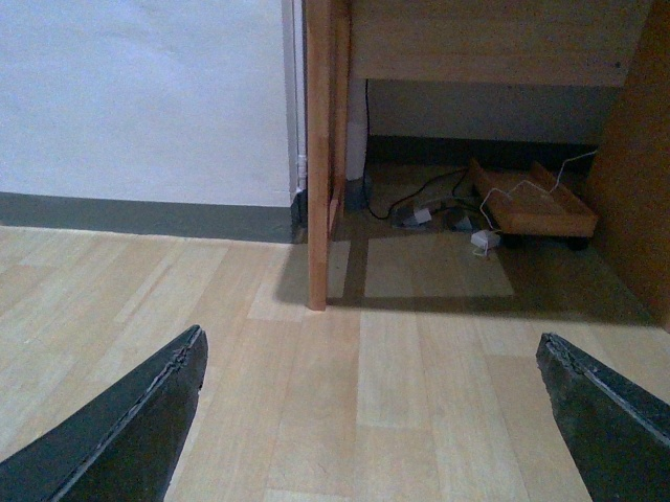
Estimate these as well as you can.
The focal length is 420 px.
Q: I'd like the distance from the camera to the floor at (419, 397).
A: It's 71.7 centimetres away.
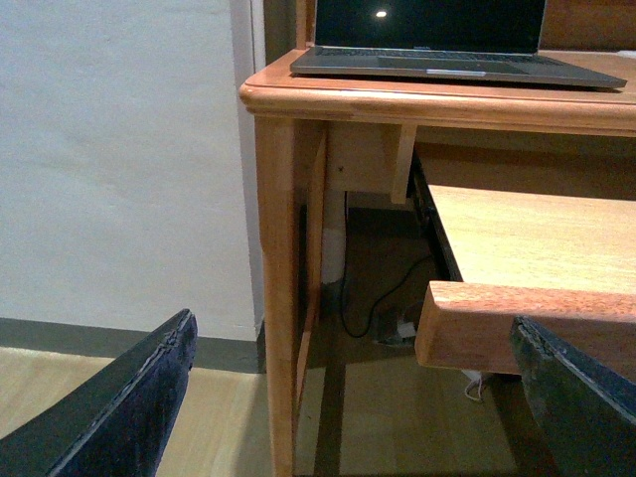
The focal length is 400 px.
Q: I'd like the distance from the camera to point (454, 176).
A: It's 37.6 centimetres away.
